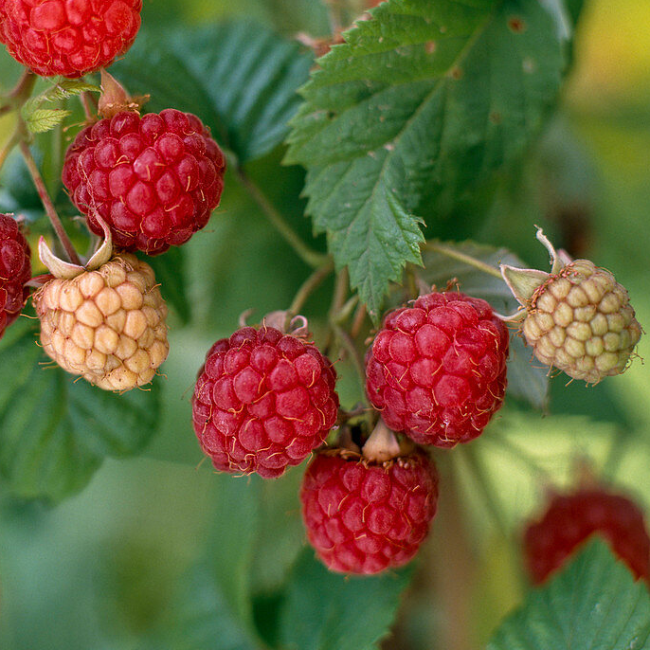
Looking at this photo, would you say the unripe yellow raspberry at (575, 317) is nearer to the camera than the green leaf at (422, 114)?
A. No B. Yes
B

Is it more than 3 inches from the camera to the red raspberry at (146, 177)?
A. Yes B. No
A

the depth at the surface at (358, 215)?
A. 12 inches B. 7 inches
B

